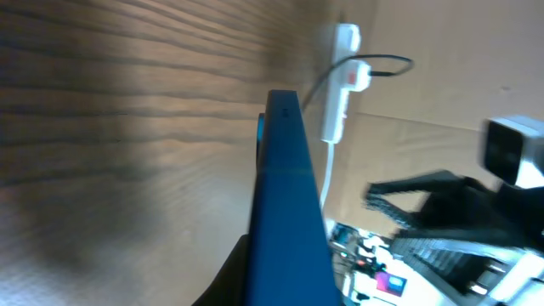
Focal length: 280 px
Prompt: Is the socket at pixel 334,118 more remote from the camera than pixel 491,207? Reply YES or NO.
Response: YES

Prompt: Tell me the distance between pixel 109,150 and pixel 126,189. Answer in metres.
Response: It comes to 0.024 m.

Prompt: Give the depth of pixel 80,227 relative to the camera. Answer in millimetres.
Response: 125 mm, roughly.

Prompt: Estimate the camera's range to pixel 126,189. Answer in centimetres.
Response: That's 14.3 cm.

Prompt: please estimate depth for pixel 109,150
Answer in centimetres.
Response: It's roughly 13.0 cm from the lens.

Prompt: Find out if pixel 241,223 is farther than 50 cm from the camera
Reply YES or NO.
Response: NO

